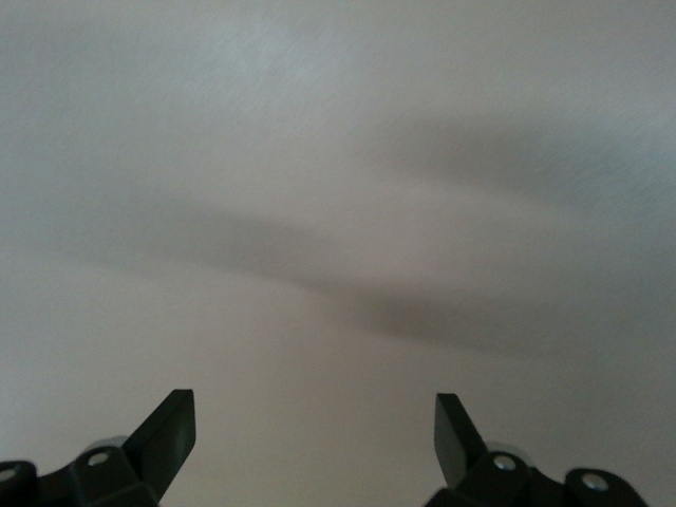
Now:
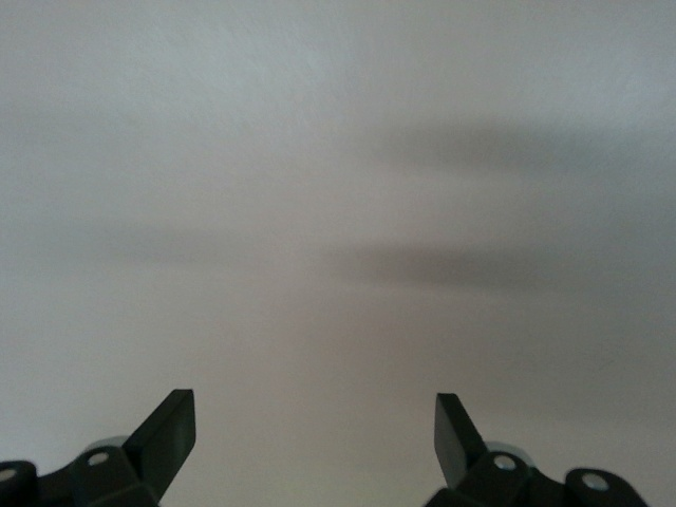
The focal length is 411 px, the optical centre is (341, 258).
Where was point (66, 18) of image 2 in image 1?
out of view
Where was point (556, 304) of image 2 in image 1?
hidden
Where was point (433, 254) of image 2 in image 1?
[350, 401]
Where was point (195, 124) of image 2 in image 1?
[72, 201]
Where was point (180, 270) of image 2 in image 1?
[49, 360]
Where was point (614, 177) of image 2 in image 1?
[588, 358]
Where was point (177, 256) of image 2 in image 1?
[47, 343]
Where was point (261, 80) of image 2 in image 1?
[153, 164]
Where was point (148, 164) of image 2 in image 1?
[14, 236]
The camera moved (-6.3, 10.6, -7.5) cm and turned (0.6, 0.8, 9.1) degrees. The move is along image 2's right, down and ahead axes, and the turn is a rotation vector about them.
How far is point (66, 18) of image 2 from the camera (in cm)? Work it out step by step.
In image 1: out of view, so can't triangulate
Estimated depth ~ 31.9 cm
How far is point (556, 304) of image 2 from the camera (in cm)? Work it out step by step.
In image 1: hidden, so can't triangulate
Estimated depth ~ 37.1 cm
